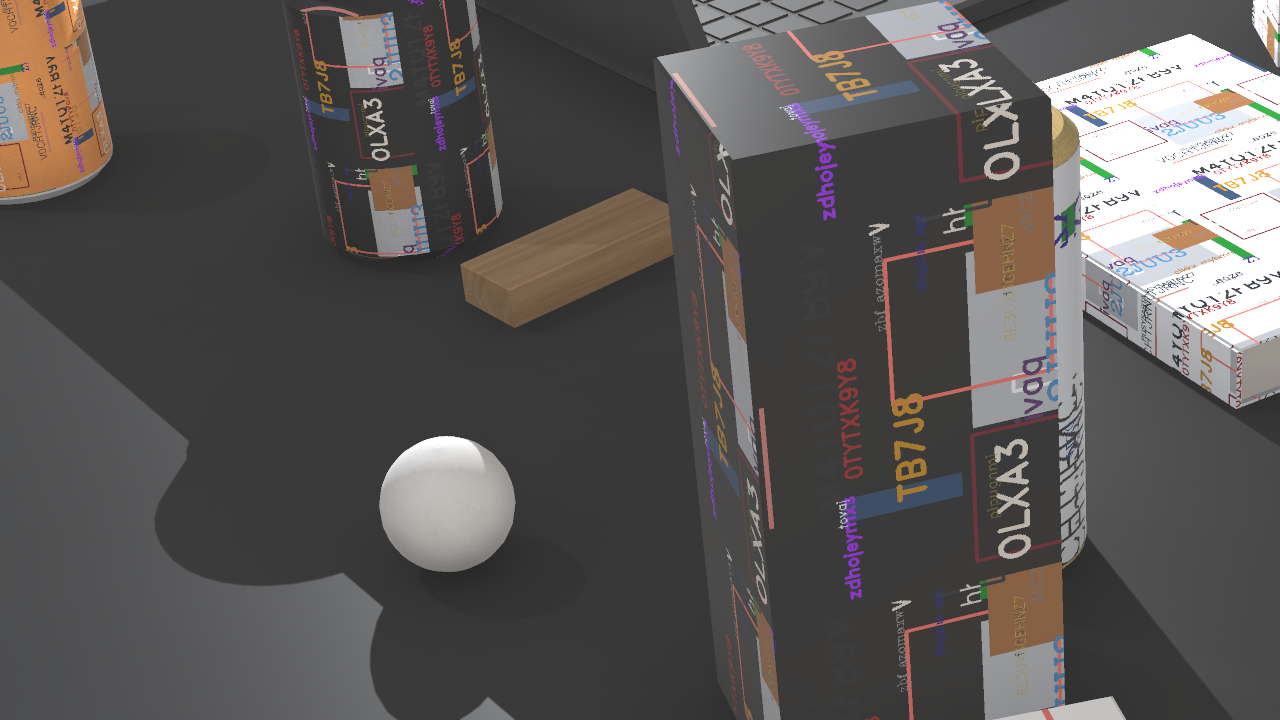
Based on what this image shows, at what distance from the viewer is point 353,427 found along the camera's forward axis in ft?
2.786

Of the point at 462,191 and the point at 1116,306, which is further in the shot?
the point at 462,191

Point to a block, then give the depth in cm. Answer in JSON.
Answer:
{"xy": [569, 258], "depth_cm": 90.4}

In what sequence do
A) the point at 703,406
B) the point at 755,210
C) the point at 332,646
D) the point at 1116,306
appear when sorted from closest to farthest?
the point at 755,210
the point at 703,406
the point at 332,646
the point at 1116,306

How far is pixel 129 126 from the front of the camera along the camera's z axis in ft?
3.550

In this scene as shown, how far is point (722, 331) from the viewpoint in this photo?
0.608 m

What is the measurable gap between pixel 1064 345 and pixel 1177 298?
139 mm

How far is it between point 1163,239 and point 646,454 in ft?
0.624

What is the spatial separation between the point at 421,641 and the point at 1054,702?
0.186 m

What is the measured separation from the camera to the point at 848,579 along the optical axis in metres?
0.624

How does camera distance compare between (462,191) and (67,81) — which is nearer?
(462,191)

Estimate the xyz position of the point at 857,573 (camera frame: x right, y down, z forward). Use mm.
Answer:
(52, 51, 624)

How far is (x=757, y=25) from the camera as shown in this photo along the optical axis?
3.533ft

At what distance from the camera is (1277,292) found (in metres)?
0.823

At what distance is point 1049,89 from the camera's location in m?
0.973

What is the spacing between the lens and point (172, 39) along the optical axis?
116.2cm

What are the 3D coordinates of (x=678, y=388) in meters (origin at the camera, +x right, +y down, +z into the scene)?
(0.013, 0.009, 0.850)

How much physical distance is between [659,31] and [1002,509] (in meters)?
0.430
